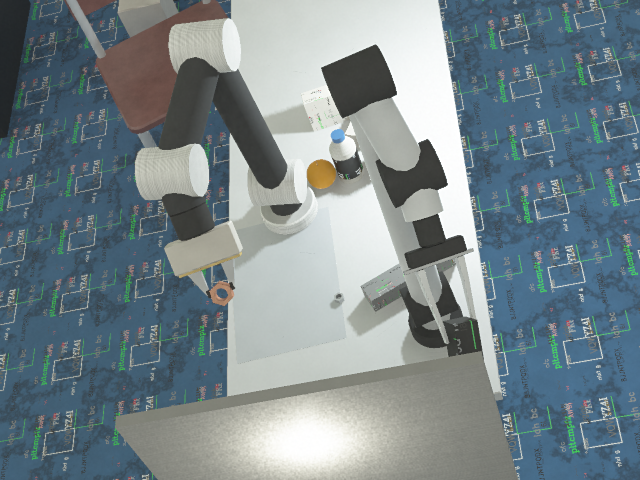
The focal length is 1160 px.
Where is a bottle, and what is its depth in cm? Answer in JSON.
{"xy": [345, 157], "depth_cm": 252.0}
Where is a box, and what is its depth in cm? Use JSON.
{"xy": [463, 336], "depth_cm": 181.4}
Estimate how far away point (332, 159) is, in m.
2.549
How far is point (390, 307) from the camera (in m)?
2.355
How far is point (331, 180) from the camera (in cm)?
256.8
